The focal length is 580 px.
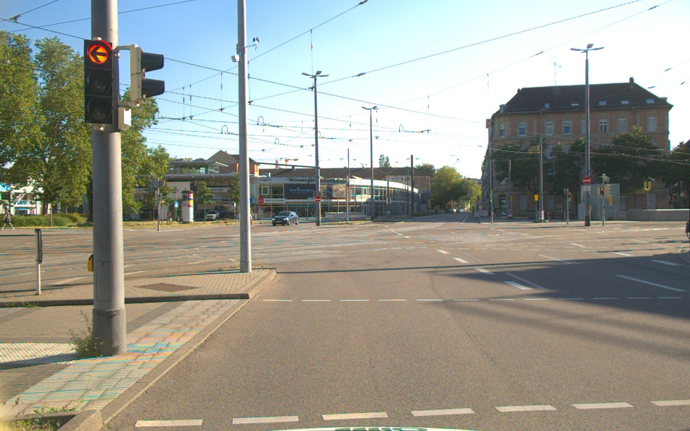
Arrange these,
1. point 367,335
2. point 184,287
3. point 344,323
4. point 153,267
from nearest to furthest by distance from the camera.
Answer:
1. point 367,335
2. point 344,323
3. point 184,287
4. point 153,267

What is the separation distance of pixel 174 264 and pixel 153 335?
10217mm

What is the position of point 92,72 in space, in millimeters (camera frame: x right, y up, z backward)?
(-2570, 1326, -5770)

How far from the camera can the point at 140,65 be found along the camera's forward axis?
20.1 feet

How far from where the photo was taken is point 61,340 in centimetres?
700

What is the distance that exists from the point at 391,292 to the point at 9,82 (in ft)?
180

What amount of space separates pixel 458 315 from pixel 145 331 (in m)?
4.56

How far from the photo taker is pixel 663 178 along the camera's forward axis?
79.1 m

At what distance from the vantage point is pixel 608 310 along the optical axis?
31.4 ft

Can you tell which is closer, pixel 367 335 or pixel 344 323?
pixel 367 335

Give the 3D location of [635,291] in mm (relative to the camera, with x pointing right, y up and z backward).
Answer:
(5868, -1563, -11950)

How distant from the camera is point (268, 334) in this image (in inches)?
286

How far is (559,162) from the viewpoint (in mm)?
79390

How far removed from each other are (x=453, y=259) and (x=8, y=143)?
5260 cm

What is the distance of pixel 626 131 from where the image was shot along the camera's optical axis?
78864mm

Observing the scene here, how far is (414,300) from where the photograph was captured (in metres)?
10.4

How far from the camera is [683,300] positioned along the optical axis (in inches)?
425

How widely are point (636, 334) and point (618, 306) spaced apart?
7.99ft

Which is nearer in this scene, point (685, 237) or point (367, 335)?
point (367, 335)

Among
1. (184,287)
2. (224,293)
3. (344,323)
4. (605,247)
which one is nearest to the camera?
(344,323)

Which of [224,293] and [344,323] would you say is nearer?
[344,323]

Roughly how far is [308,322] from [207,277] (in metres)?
5.09

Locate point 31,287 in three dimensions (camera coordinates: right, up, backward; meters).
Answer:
(-6.62, -1.50, -12.02)
